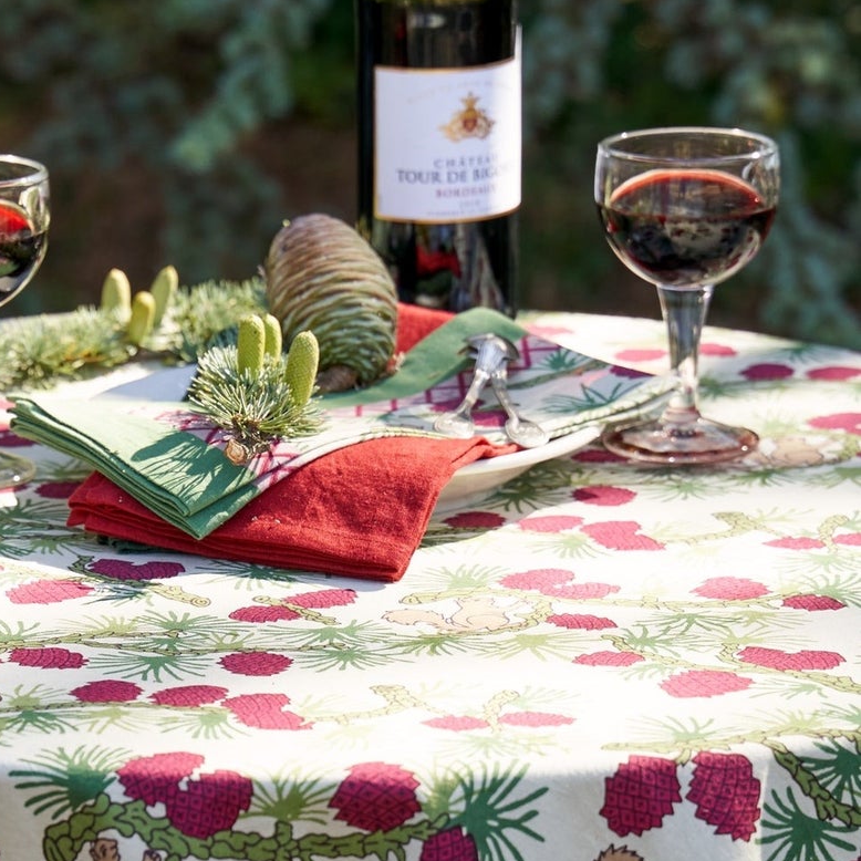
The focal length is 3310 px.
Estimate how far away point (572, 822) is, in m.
1.269
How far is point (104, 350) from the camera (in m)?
1.767
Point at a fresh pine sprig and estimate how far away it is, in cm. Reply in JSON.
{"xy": [1, 343], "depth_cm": 179.3}
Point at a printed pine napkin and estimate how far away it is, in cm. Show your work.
Pixel: (382, 410)
Edges: (12, 428), (664, 381)
Apparent size = sqrt((664 - 12)**2 + (428 - 381)**2) = 654 px
Real size ~ 30.7 cm
Depth = focal length * real size / apparent size = 3310 * 30.7 / 654 = 155.4 cm
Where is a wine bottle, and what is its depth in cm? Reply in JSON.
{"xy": [437, 55], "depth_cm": 166.5}
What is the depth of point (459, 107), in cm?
164.7
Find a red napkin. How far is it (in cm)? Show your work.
Pixel: (314, 502)
Edges: (71, 525), (487, 450)
Apparent size = sqrt((487 - 71)**2 + (525 - 450)**2) = 423 px
Real size ~ 18.9 cm
Depth = focal length * real size / apparent size = 3310 * 18.9 / 423 = 147.9 cm
